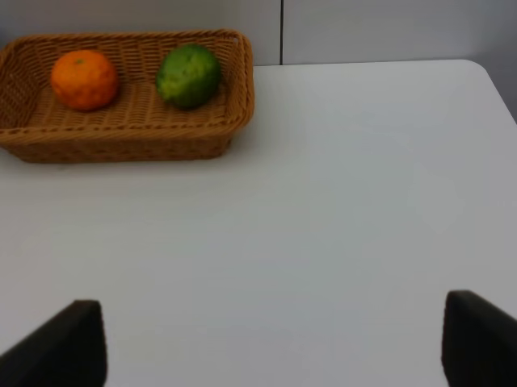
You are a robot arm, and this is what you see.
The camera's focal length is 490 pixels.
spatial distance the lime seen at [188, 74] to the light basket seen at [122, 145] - 4.6 in
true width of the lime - 2.9 in
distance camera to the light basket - 20.3 in
